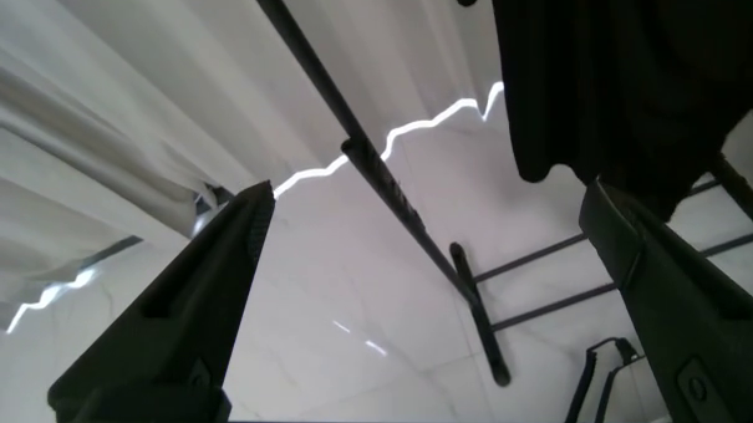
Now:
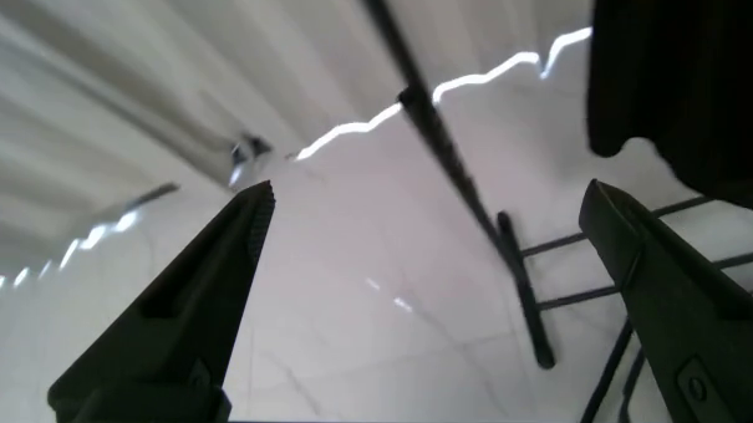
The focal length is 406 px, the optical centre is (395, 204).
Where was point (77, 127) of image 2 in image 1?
[36, 184]
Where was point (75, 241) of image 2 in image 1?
[25, 303]
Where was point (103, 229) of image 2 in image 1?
[58, 288]
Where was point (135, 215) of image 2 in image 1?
[93, 271]
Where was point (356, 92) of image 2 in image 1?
[314, 140]
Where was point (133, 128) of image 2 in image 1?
[95, 183]
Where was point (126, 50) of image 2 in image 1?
[89, 109]
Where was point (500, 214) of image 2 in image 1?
[453, 245]
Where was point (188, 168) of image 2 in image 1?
[150, 219]
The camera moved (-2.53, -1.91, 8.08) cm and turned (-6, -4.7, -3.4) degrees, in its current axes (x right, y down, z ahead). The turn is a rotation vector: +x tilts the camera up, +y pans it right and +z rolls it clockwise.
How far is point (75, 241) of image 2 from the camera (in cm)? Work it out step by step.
Match in image 1: (25, 303)
Lens distortion: small
Without the rotation = (25, 303) rotated by (6, 4.7, 3.4) degrees = (84, 235)
Parallax in x = 84 − 75 = 9 px, too small to triangulate
Depth ≈ 187.3 cm
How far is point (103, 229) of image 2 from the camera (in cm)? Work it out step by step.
Match in image 1: (58, 288)
Lens distortion: small
Without the rotation = (58, 288) rotated by (6, 4.7, 3.4) degrees = (112, 223)
Parallax in x = 112 − 103 = 9 px, too small to triangulate
Depth ≈ 184.2 cm
